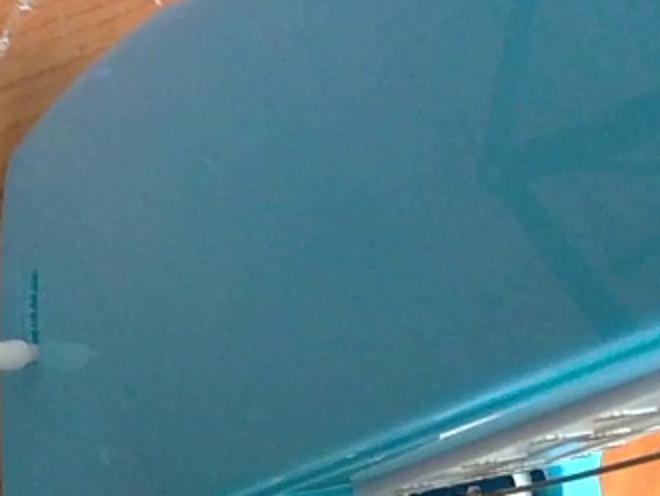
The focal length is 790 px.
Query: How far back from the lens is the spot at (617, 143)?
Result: 6.6cm, roughly.
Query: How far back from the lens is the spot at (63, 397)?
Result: 12.4cm, roughly.
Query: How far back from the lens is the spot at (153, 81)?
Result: 12.0cm, roughly.
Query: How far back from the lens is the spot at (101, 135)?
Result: 13.0cm, roughly.
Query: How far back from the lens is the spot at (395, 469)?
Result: 8.0cm, roughly.
